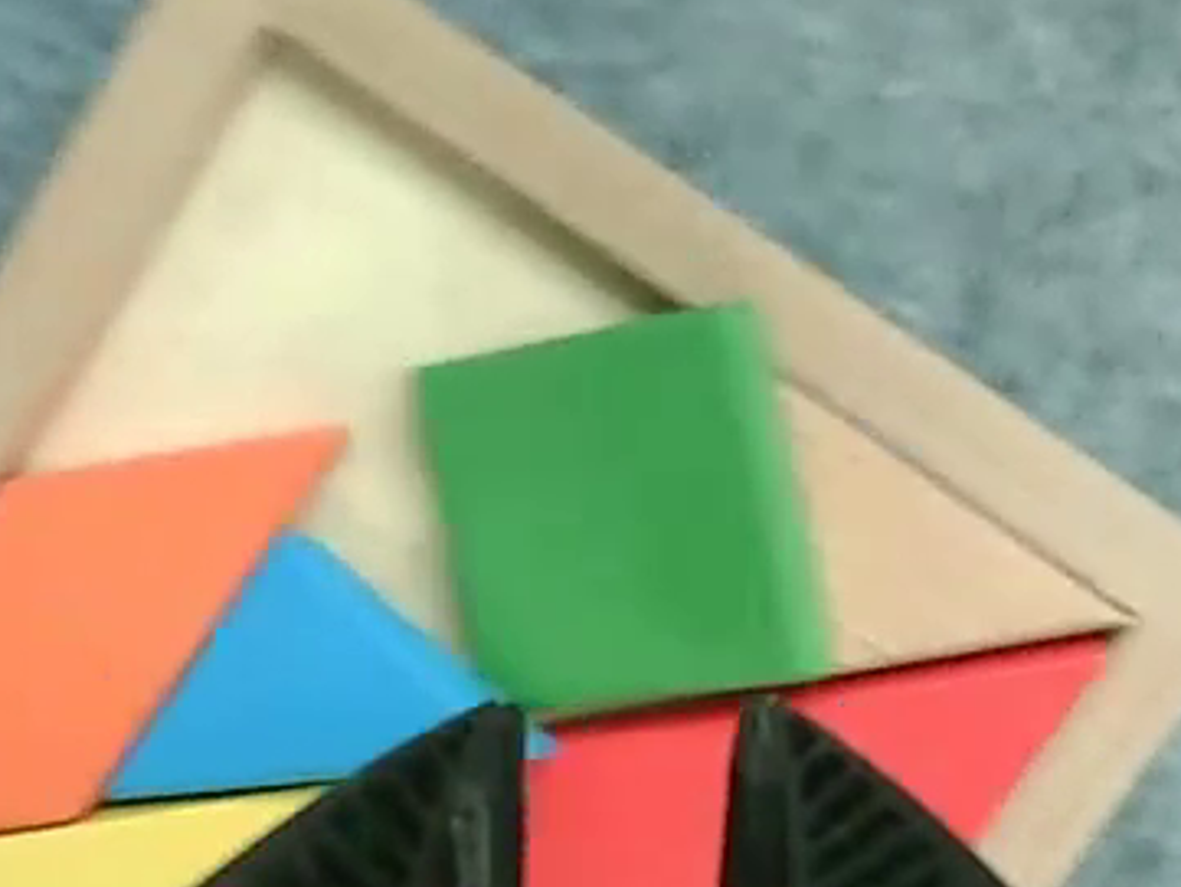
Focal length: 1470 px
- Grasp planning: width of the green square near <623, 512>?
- 3.5 centimetres
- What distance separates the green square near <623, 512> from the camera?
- 14.0 centimetres
